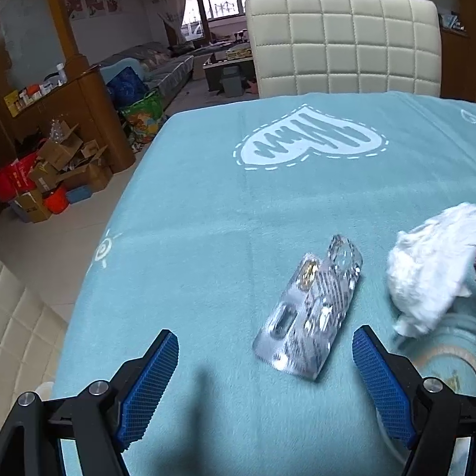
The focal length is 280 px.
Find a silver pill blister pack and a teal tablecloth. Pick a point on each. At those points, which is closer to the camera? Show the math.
Silver pill blister pack: pixel (310, 308), depth ≈ 12.6 cm
Teal tablecloth: pixel (310, 204), depth ≈ 21.2 cm
Comparison: 12.6 < 21.2
Closer: silver pill blister pack
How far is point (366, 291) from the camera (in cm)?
15.8
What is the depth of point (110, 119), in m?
1.622
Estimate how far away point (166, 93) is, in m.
2.592
